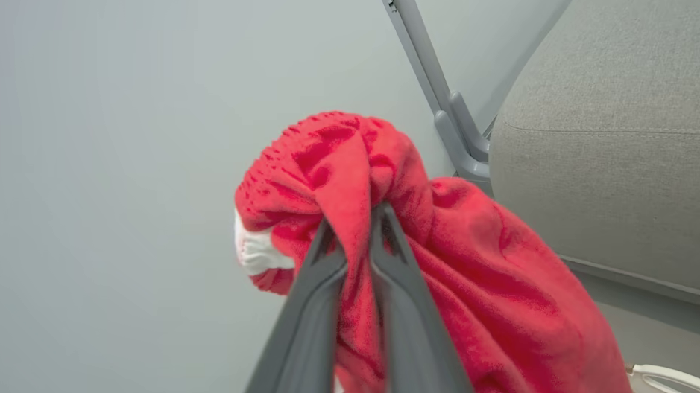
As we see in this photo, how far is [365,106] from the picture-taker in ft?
2.196

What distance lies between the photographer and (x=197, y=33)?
0.463m

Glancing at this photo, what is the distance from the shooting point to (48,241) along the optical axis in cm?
39.4

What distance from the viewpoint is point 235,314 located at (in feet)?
1.839

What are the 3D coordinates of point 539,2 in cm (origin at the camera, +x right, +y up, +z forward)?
(54.7, 56.1, 101.9)

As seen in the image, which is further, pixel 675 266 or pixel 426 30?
pixel 426 30

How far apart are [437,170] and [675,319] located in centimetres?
48.2

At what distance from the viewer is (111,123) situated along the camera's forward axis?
0.416 meters

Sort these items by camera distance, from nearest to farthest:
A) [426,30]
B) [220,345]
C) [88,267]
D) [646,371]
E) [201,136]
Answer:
[646,371]
[88,267]
[201,136]
[220,345]
[426,30]

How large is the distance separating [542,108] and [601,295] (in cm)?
34.2

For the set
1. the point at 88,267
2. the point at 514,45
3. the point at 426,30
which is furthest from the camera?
the point at 514,45

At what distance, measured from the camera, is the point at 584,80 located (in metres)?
0.449

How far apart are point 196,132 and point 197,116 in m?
0.022

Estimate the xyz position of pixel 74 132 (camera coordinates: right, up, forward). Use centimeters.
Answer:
(-30.6, 7.1, 39.4)

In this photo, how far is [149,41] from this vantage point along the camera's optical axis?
42.8 cm

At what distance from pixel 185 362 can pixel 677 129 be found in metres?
0.669

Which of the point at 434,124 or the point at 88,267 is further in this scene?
the point at 434,124

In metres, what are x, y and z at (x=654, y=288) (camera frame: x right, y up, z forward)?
(0.423, -0.128, 0.491)

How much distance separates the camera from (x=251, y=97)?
1.728 feet

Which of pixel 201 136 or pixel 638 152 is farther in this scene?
pixel 201 136

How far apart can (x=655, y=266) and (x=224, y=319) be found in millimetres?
592

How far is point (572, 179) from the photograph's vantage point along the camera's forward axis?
0.447 metres

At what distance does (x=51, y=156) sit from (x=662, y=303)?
2.770 feet
